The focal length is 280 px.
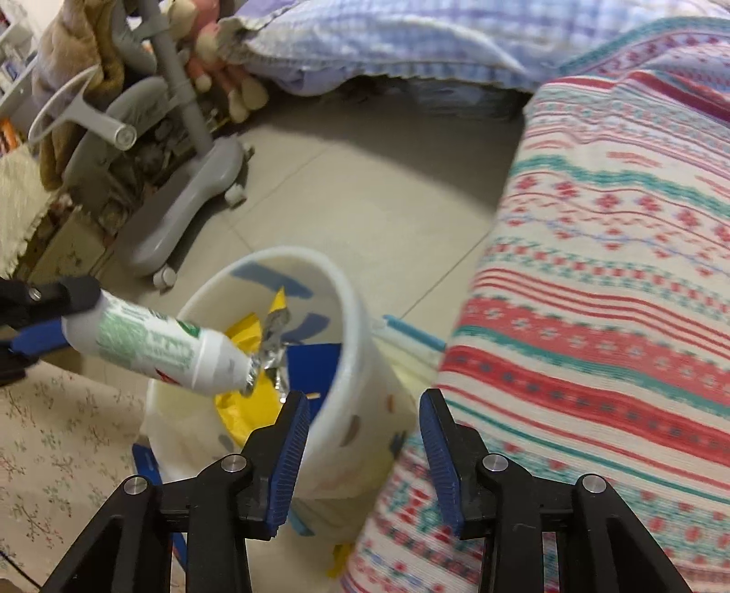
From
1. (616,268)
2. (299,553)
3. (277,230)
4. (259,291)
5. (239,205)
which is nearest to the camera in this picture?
(616,268)

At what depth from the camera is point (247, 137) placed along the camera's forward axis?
121.5 cm

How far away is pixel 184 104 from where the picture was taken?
75.3cm

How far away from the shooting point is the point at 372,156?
31.01 inches

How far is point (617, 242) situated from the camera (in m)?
0.126

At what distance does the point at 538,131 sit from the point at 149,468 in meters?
0.755

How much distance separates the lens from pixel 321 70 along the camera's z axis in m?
0.706

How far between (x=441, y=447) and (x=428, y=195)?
638 mm

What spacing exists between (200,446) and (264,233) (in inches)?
25.31

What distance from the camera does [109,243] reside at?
0.974 metres

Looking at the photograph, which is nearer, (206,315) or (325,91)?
(206,315)

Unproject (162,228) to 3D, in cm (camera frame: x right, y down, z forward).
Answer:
(-58.6, -22.3, 78.6)

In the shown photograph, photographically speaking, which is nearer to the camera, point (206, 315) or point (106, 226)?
point (206, 315)

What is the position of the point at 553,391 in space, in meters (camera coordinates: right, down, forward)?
(0.078, 0.036, 0.111)

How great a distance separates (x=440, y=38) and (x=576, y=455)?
541mm

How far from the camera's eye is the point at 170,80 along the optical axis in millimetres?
651

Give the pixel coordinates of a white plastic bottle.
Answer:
(151,349)

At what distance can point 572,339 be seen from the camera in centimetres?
11.7
